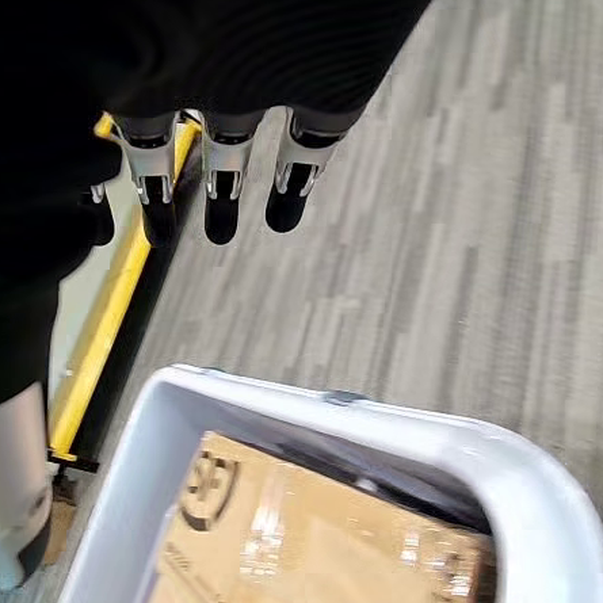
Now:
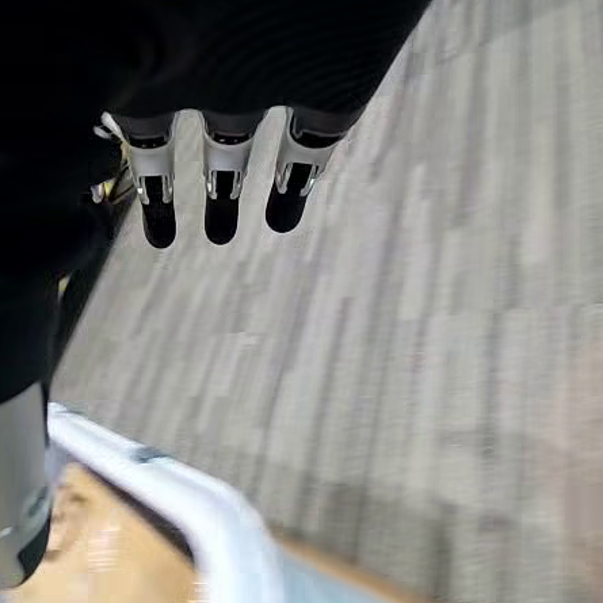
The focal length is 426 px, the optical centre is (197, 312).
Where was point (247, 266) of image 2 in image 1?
[340, 227]
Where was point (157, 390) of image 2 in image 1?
[246, 364]
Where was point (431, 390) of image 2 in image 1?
[596, 339]
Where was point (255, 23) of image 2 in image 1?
on the gripper
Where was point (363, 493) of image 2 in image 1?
hidden
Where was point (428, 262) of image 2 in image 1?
[578, 193]
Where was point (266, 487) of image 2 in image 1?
hidden
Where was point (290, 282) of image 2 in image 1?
[395, 238]
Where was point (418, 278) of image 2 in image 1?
[565, 213]
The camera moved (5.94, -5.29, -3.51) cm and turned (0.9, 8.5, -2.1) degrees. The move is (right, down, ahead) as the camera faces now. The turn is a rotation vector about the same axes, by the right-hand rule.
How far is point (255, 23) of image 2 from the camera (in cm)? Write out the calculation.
Same point in image 1: it moves with the camera, so can't triangulate
Estimated depth ≈ 6.2 cm
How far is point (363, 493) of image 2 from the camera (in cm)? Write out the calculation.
Same point in image 1: hidden, so can't triangulate
Estimated depth ≈ 59.5 cm
